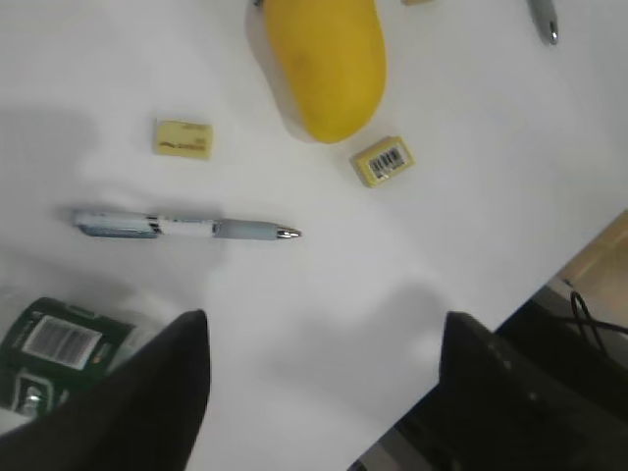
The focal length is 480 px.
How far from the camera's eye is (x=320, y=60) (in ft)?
0.86

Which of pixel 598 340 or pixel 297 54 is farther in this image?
pixel 598 340

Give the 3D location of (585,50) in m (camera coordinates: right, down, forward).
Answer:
(0.182, -0.113, 0.328)

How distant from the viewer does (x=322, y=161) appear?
1.016ft

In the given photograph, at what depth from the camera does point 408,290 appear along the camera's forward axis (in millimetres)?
316

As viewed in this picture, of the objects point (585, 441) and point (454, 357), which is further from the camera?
point (454, 357)

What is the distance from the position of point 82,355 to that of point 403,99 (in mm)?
238

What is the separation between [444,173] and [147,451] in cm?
27.0

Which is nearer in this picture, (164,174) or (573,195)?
(164,174)

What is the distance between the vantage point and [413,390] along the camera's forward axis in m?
0.32

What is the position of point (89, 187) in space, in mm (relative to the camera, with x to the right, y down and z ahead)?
(-137, -18, 295)

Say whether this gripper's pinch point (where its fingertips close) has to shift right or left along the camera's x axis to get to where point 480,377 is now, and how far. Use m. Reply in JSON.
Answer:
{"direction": "right", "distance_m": 0.030}

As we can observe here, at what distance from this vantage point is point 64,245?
294 millimetres

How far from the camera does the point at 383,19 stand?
314 millimetres

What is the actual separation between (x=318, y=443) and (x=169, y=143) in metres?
0.21

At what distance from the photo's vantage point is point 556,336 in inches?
24.18

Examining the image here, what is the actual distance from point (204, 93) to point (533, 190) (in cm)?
22.4

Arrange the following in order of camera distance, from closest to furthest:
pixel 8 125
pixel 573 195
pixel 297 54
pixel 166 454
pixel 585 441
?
pixel 585 441
pixel 166 454
pixel 297 54
pixel 8 125
pixel 573 195

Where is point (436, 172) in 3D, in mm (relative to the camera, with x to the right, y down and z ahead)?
(80, -30, 318)

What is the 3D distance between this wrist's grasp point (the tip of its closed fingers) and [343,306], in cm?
19.3

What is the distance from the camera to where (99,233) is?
0.29 m

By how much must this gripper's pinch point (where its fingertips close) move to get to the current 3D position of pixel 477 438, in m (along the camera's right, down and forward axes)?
(0.030, 0.013, -0.023)

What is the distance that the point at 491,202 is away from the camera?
32.2 cm

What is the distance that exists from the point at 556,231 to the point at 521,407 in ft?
0.92

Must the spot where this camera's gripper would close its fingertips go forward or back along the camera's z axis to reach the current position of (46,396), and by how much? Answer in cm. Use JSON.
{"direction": "forward", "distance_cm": 11.9}

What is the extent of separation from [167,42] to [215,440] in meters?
0.25

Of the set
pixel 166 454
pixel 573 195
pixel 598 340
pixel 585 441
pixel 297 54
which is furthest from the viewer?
pixel 598 340
